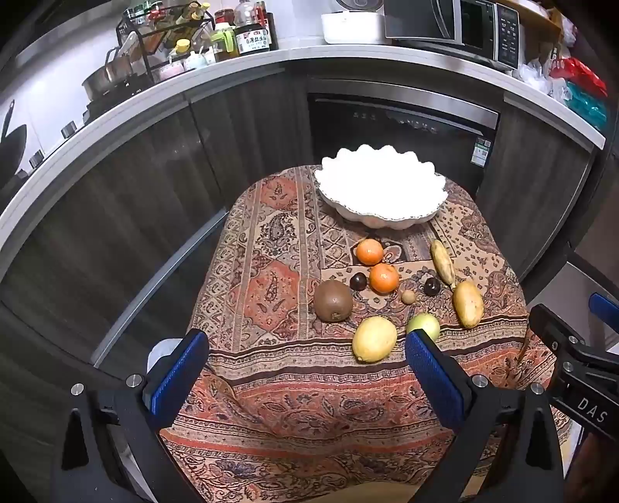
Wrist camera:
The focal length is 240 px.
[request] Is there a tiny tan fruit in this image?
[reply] Yes.
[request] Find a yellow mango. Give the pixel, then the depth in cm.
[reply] (x=468, y=304), 29.7 centimeters
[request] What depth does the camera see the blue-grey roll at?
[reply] Not visible.
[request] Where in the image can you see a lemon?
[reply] (x=374, y=339)
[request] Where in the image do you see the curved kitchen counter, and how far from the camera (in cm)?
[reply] (x=162, y=89), 31.4 centimeters
